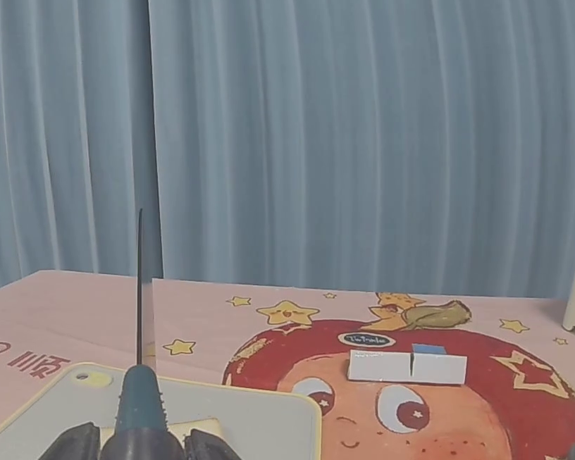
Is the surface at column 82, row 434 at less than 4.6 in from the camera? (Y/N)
Y
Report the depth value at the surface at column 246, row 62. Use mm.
1022 mm
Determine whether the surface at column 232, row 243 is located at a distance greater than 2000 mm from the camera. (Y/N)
N
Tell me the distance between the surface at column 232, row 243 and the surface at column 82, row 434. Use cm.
103.2 cm
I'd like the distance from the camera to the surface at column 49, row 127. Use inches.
42.9 in
